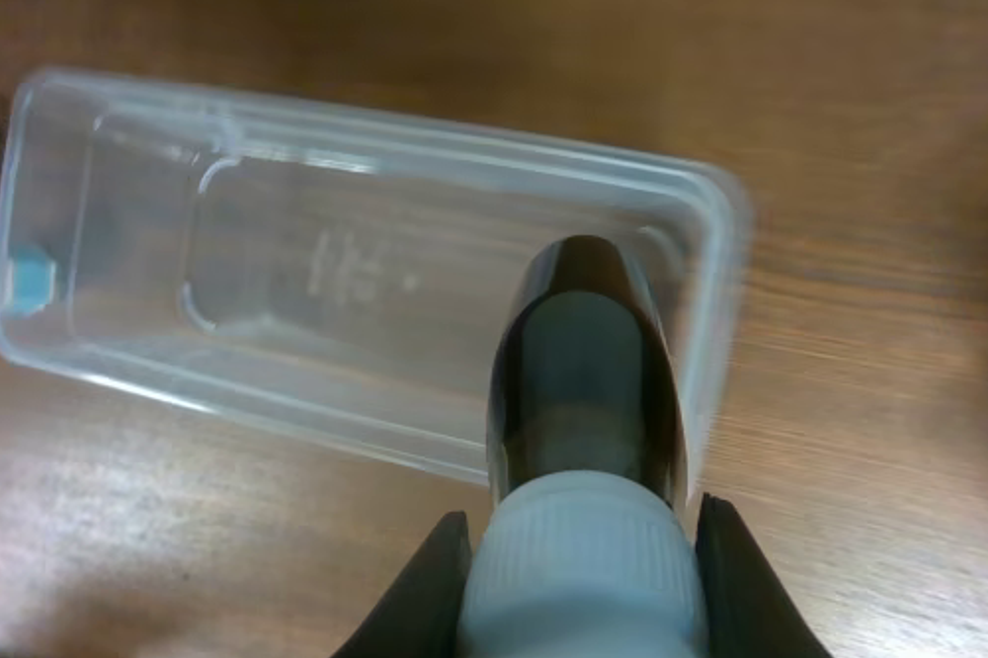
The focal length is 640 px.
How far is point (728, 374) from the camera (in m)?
0.326
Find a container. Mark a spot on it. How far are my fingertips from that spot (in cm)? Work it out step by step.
Where the fingertips would meet: pixel (544, 545), depth: about 9.5 cm
Container: pixel (289, 242), depth: about 36.9 cm
Forward = object depth - fingertip depth = 36.9 - 9.5 = 27.4 cm
Right of the fingertips: about -14.8 cm
Down from the fingertips: about -7.4 cm
Total distance = sqrt(forward^2 + right^2 + down^2) = sqrt(27.4^2 + (-14.8)^2 + (-7.4)^2) = 32.0 cm
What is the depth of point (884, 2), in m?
0.310
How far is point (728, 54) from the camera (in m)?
0.324
